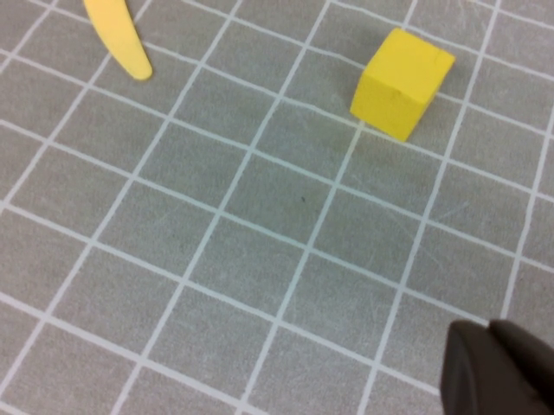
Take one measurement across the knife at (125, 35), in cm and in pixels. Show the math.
Real size ≈ 2.0 cm
Edge pixels: (104, 44), (137, 31)
Size in the image = √((137 − 104)² + (44 − 31)²) = 35 px
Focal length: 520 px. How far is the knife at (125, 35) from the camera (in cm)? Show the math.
Depth = focal length × real size / size in the image = 520 × 2.0 / 35 = 29.7 cm
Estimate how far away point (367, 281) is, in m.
0.254
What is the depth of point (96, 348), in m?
0.234
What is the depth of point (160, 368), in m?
0.232
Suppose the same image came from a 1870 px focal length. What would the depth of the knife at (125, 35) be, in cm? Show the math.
Depth = focal length × real size / size in the image = 1870 × 2.0 / 35 = 106.9 cm
